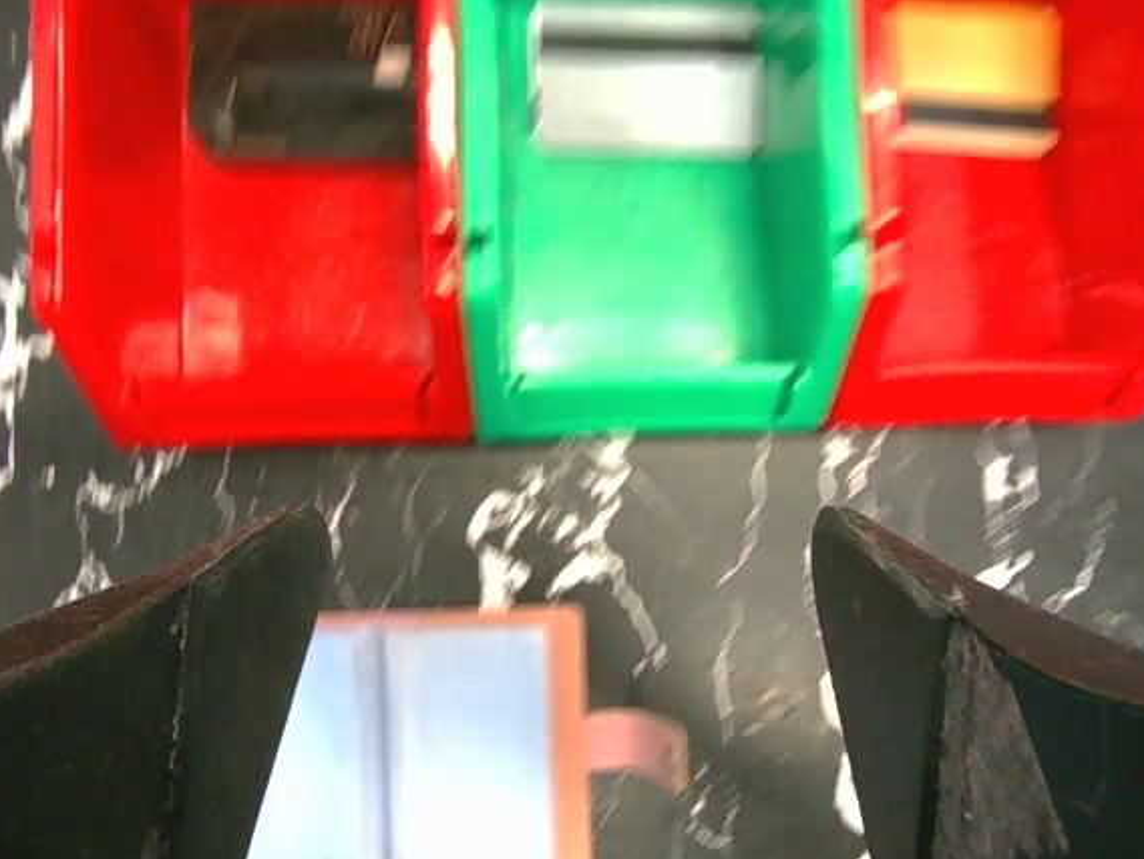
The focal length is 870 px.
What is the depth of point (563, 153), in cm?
33.1
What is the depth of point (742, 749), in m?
0.332
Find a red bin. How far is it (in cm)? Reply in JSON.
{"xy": [248, 244], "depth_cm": 32.1}
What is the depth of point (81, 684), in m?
0.080
